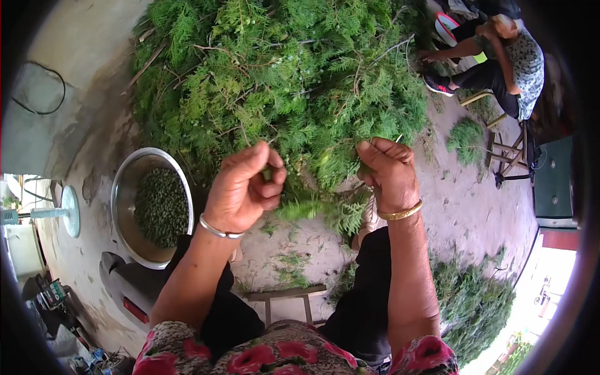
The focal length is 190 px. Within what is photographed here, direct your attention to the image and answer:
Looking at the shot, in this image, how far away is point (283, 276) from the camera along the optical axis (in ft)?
2.224

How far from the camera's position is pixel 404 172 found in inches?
7.54

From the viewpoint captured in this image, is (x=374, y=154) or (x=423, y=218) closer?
(x=374, y=154)

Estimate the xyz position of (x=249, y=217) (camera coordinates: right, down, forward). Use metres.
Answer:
(-0.052, 0.045, 0.228)

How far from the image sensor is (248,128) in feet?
2.070

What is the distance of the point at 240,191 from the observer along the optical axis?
0.700 feet

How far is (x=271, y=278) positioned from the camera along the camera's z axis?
2.222ft

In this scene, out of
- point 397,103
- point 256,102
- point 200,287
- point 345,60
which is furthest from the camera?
point 397,103

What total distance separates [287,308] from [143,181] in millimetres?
819

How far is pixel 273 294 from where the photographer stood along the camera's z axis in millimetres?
658

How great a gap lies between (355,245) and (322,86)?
56.7 cm

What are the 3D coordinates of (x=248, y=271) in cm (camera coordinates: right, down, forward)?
(-16.8, 35.9, 68.1)

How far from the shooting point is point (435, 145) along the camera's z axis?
70.0cm

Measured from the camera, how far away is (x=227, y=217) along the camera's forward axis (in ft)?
0.693

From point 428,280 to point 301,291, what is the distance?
568 millimetres

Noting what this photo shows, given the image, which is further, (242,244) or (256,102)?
(242,244)

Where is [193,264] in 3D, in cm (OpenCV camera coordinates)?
(-12.4, 10.6, 20.4)

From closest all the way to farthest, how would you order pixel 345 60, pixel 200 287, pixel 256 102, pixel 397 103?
pixel 200 287 → pixel 345 60 → pixel 256 102 → pixel 397 103

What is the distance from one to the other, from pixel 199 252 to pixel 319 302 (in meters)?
0.660

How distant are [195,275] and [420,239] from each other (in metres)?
0.291

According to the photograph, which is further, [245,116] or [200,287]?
[245,116]

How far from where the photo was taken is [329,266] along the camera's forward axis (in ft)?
2.239

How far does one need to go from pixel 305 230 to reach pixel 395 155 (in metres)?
0.531
